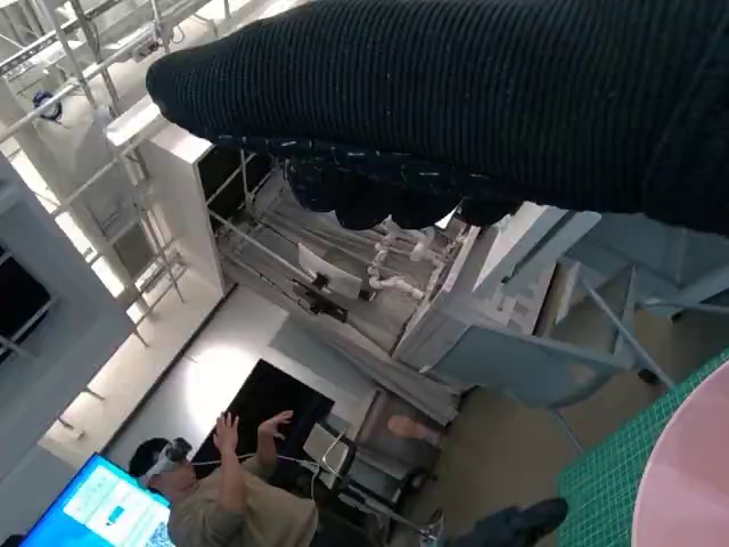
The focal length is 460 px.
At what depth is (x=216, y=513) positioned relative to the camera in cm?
126.6

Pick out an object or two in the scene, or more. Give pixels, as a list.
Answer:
- seated person (222, 491)
